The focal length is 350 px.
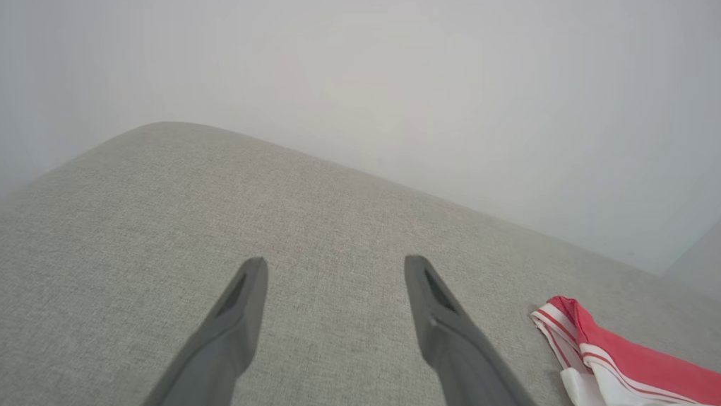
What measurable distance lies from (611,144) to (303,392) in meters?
0.68

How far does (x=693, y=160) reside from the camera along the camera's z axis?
25.17 inches

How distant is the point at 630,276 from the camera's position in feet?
1.30

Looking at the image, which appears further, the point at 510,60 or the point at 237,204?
the point at 510,60

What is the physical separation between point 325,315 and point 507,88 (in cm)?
51.6

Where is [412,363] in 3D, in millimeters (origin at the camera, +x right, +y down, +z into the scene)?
(35, 109, 235)

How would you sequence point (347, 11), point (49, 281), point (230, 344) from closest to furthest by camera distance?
point (230, 344) → point (49, 281) → point (347, 11)

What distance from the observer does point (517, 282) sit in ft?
1.06

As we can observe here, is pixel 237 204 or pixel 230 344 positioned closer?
pixel 230 344

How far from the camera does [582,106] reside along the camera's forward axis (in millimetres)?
600

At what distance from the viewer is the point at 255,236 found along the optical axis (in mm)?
291

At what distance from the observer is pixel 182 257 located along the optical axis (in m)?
0.25

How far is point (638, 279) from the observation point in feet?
1.30

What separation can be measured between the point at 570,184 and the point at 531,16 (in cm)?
31.6

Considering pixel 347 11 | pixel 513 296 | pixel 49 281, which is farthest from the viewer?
pixel 347 11

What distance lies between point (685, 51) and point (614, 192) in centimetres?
25.5

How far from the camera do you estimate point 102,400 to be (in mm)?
166

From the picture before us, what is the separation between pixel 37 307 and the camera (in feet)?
0.63

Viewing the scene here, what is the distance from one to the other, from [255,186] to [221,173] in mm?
41

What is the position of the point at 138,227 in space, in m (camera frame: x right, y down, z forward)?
(-0.179, 0.020, 0.267)

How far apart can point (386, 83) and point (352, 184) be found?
0.27 meters

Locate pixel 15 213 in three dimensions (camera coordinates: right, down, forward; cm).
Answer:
(-27.2, 0.8, 24.9)

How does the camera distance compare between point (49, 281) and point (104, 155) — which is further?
point (104, 155)
